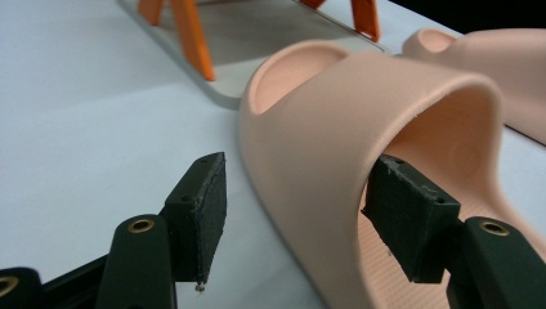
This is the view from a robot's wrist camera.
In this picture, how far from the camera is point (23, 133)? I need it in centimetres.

16.9 centimetres

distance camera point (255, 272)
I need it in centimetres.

13.5 centimetres

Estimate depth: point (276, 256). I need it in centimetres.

14.2 centimetres

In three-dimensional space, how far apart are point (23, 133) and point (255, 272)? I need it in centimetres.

16.3 centimetres

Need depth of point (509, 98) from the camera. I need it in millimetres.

262 millimetres

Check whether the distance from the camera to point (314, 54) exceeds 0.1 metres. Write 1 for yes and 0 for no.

1

